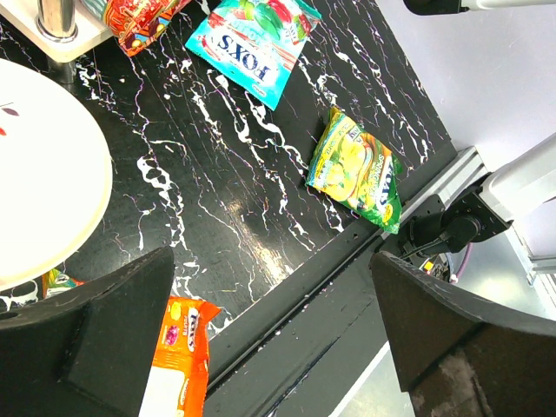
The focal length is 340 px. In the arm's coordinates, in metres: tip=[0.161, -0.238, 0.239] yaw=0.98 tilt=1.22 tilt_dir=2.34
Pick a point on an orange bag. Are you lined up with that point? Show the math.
Orange bag: pixel (178, 378)
Going straight down, the gripper lands at: (160, 288)
Error right in the picture ~ 0.017 m
Error up in the picture ~ -0.080 m
Picture right, in the arm's axes = (cos(yaw), sin(yaw)) = (cos(0.98), sin(0.98)) = (0.557, 0.830)
Picture up, in the arm's axes = (-sin(yaw), cos(yaw)) = (-0.830, 0.557)
Move = error right * picture right + error up * picture up = 0.017 * (0.557, 0.830) + (-0.080) * (-0.830, 0.557) = (0.076, -0.030) m
Goal = tip + move = (0.161, -0.238) + (0.076, -0.030) = (0.237, -0.268) m
Length of the move = sqrt(0.076**2 + (-0.030)**2) = 0.082 m
Lined up (within 0.02 m)? 0.082 >= 0.02, so no
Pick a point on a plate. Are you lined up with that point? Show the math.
Plate: pixel (56, 162)
Going straight down, the gripper lands at: (160, 288)
Error right in the picture ~ -0.109 m
Error up in the picture ~ 0.106 m
Picture right, in the arm's axes = (cos(yaw), sin(yaw)) = (cos(0.98), sin(0.98)) = (0.557, 0.830)
Picture up, in the arm's axes = (-sin(yaw), cos(yaw)) = (-0.830, 0.557)
Move = error right * picture right + error up * picture up = -0.109 * (0.557, 0.830) + 0.106 * (-0.830, 0.557) = (-0.149, -0.031) m
Goal = tip + move = (0.161, -0.238) + (-0.149, -0.031) = (0.012, -0.269) m
Length of the move = sqrt((-0.149)**2 + (-0.031)**2) = 0.152 m
Lined up (within 0.02 m)? 0.152 >= 0.02, so no
